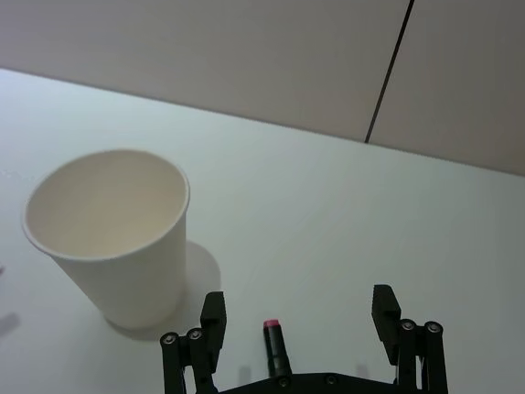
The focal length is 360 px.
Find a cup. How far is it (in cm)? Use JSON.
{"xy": [106, 215], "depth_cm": 26.0}
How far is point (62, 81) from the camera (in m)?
0.480
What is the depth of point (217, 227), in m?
0.356
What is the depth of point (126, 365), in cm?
26.5
